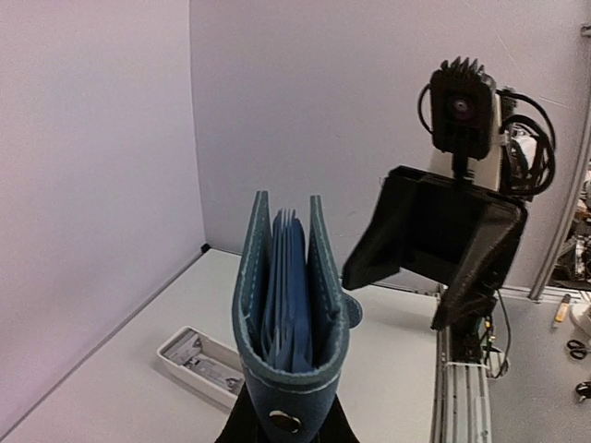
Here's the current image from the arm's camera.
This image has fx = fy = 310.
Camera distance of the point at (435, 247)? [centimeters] approximately 20.1 cm
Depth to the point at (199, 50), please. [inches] approximately 30.9 in
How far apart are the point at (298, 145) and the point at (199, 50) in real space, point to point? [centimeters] approximately 40.0 cm
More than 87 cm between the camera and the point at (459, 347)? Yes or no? no
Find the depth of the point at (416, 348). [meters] approximately 0.618 m
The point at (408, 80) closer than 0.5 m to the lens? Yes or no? no
